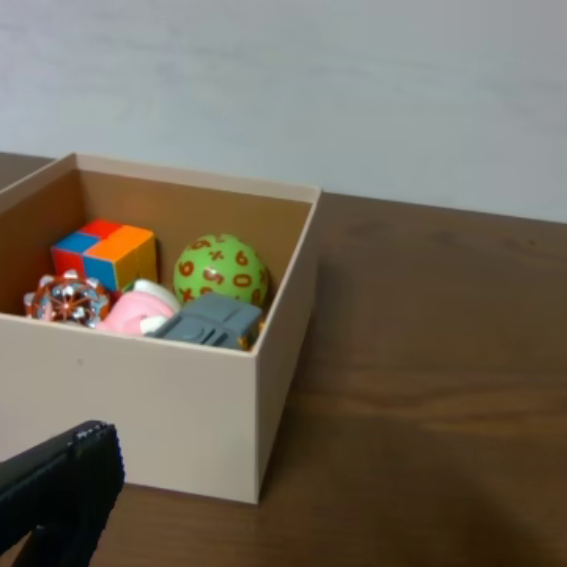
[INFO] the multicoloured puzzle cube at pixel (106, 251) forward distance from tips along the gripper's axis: 24.9 cm
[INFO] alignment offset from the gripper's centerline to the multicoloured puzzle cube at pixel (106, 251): 17.1 cm to the left, then 5.3 cm down
